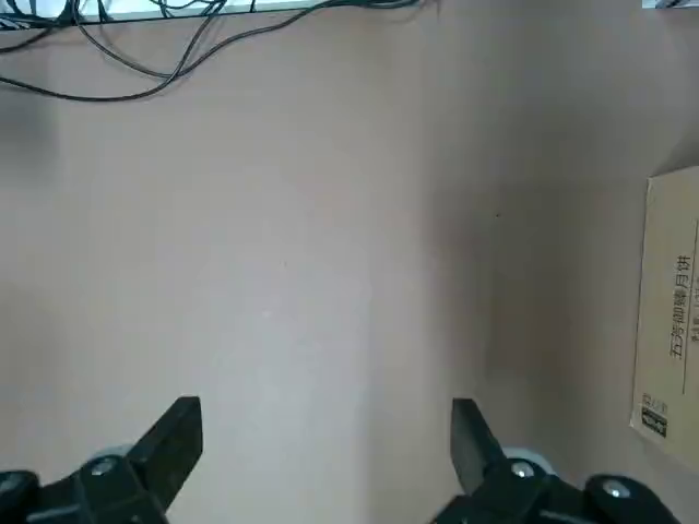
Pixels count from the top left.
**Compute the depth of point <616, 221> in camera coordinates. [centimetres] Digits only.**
56.9

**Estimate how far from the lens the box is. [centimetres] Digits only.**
50.8

